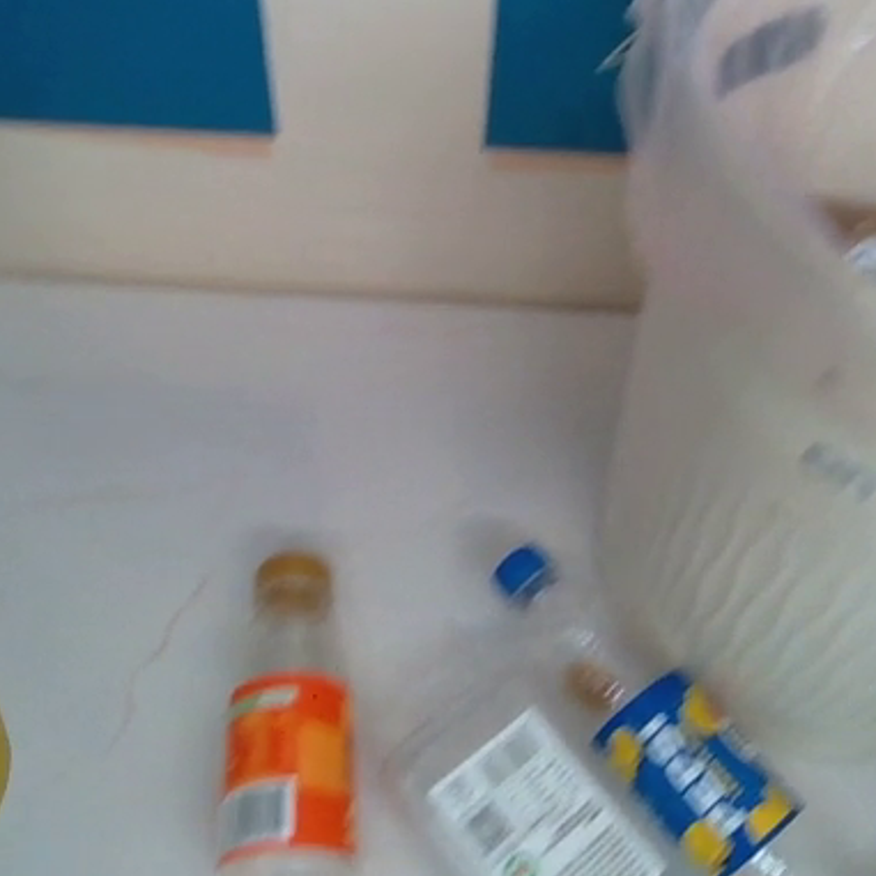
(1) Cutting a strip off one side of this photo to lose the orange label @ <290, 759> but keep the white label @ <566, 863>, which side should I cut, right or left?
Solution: left
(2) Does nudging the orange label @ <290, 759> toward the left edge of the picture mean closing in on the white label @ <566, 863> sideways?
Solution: no
